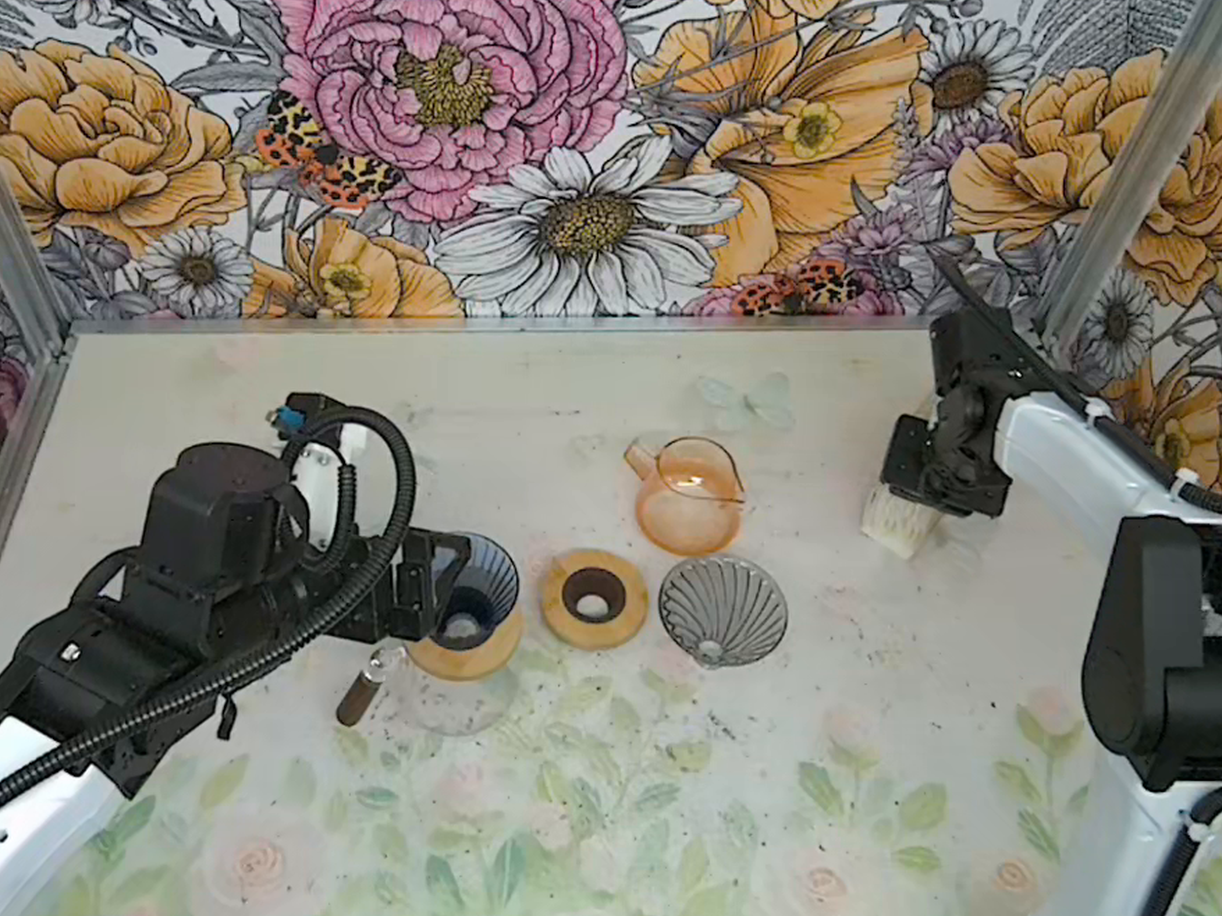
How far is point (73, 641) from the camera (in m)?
0.50
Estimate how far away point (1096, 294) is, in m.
1.21
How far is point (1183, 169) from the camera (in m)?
1.05
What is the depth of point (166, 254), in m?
1.20
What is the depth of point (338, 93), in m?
1.05
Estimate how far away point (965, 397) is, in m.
0.75
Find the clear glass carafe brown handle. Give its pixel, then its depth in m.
(439, 707), 0.939 m
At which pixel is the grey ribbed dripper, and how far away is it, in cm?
(724, 611), 95.7 cm
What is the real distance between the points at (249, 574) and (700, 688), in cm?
53.4
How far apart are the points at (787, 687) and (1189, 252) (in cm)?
59.2
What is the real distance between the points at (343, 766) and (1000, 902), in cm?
54.3
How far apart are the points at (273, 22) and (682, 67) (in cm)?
39.4
